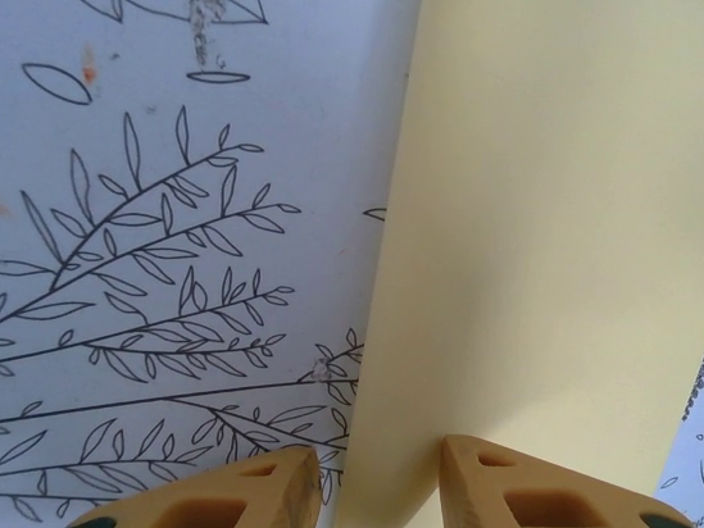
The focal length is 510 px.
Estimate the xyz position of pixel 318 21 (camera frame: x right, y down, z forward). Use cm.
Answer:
(-0.5, -3.3, 7.0)

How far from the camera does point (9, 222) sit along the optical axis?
0.065 meters

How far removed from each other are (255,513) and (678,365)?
0.107 meters

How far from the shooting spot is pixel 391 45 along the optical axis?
0.074 meters

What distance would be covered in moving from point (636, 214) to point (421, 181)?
0.163ft

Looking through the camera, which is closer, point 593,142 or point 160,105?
point 160,105

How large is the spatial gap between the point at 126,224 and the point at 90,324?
1.5 centimetres

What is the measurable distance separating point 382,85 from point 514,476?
0.200ft

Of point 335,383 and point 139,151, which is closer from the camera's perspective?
point 139,151

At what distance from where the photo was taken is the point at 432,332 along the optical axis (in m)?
0.090

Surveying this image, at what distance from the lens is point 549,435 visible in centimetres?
10.9

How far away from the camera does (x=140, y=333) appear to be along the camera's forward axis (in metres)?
0.074

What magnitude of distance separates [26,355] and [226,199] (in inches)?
1.38

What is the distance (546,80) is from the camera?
8.4 cm

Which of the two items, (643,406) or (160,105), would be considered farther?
(643,406)

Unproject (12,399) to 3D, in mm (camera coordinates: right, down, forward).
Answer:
(-48, 19, 71)

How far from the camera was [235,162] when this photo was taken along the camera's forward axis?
72 mm

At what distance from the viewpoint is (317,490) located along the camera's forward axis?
9.1 cm

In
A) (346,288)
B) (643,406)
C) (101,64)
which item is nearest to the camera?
(101,64)

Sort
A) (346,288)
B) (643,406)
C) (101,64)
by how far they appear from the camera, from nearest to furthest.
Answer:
(101,64)
(346,288)
(643,406)

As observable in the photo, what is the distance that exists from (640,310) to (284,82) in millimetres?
89

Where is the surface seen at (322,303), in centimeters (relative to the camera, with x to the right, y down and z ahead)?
(-0.5, 0.6, 8.3)

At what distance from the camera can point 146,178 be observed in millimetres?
69
